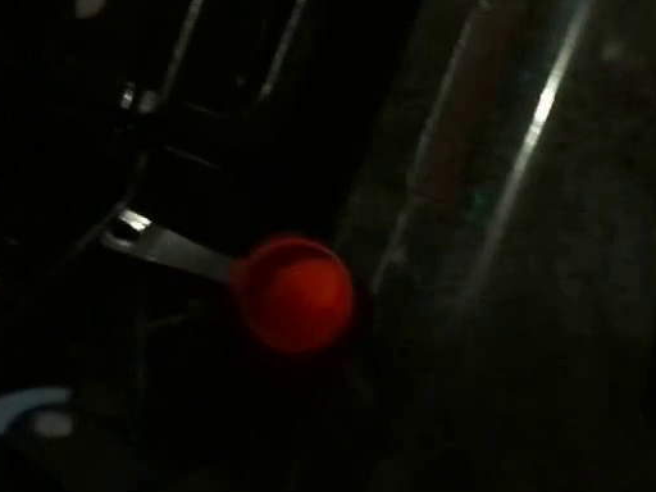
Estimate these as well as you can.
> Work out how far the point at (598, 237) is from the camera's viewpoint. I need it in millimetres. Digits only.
338
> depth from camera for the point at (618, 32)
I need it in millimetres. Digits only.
322
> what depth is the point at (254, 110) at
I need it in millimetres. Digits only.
425
